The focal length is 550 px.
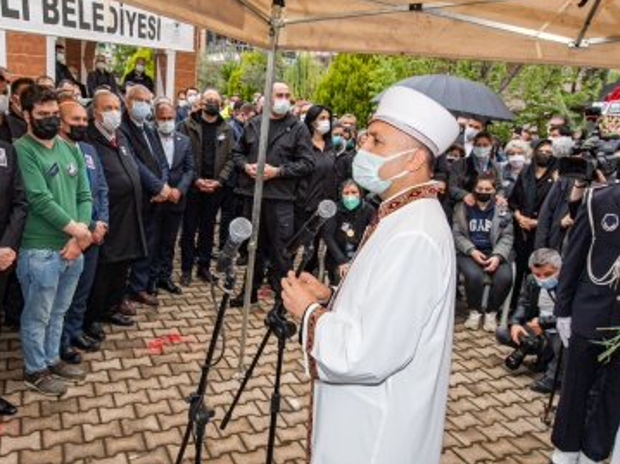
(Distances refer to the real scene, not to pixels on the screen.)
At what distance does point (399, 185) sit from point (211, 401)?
2948 mm

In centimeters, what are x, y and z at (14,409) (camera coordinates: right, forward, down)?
(-227, 395, 137)

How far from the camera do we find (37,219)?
13.1 feet

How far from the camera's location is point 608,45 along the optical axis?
4.29m

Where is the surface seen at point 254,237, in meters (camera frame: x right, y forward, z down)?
(-0.47, 4.49, 0.04)

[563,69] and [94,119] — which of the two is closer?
[94,119]

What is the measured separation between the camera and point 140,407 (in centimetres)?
426

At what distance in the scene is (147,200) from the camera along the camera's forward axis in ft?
19.6

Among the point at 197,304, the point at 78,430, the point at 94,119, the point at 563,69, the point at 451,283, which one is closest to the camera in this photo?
the point at 451,283

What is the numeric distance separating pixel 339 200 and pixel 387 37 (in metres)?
3.26

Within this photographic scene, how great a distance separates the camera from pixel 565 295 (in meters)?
4.22

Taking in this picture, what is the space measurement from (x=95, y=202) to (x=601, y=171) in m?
4.66

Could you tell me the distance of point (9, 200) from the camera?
367 cm

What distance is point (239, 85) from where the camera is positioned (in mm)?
30821

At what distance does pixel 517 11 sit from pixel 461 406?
332cm

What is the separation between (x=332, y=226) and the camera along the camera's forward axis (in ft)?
23.6

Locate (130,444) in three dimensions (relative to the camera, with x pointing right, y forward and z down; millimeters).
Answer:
(-1300, 3803, 1532)

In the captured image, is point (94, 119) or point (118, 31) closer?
point (118, 31)

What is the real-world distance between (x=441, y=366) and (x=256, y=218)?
2429 millimetres

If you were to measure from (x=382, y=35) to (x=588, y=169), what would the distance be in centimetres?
228

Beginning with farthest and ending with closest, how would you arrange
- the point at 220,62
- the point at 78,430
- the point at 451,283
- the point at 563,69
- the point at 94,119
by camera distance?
the point at 220,62
the point at 563,69
the point at 94,119
the point at 78,430
the point at 451,283

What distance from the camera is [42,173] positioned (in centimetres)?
399
